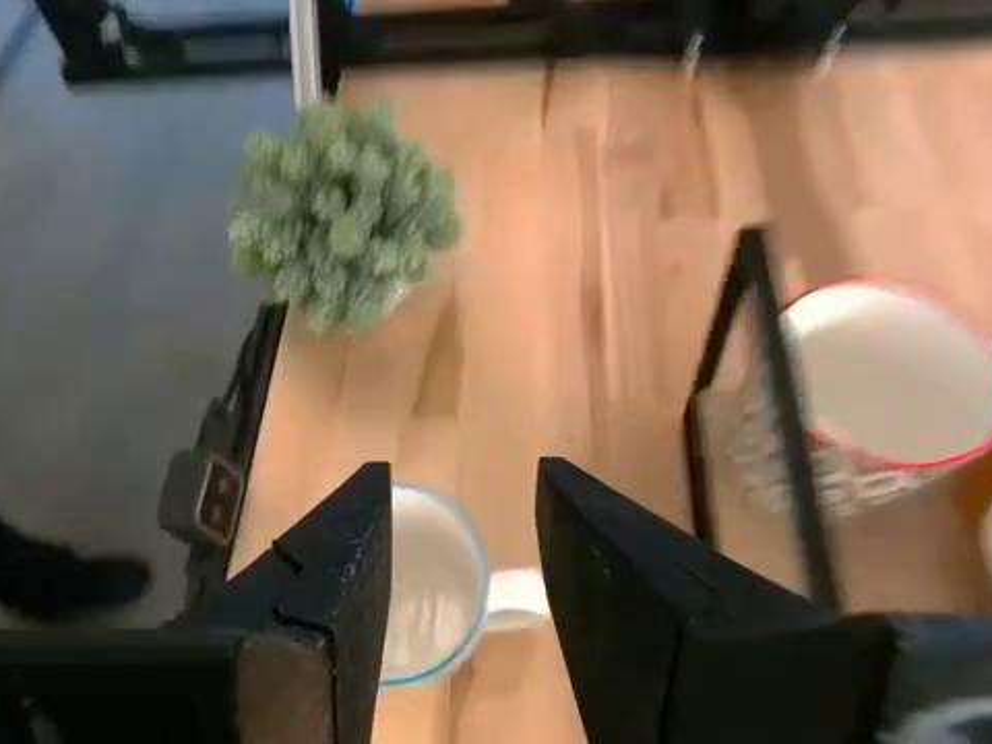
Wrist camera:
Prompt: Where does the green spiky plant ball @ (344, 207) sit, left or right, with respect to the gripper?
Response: Left

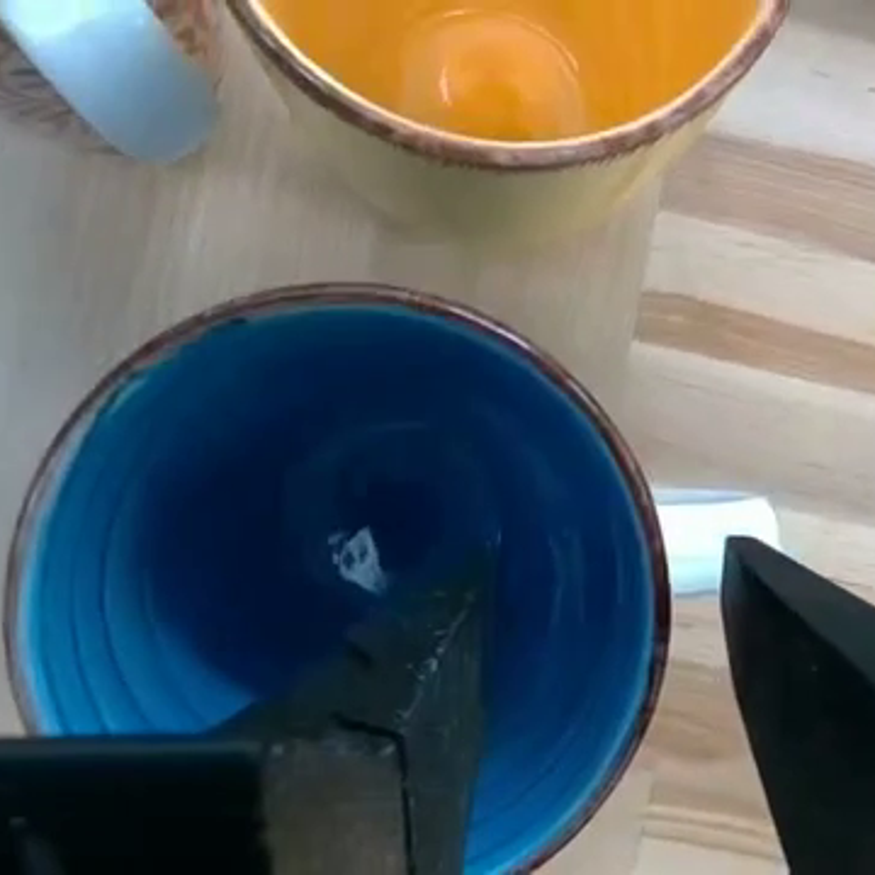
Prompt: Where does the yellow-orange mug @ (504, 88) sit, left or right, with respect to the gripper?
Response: Left

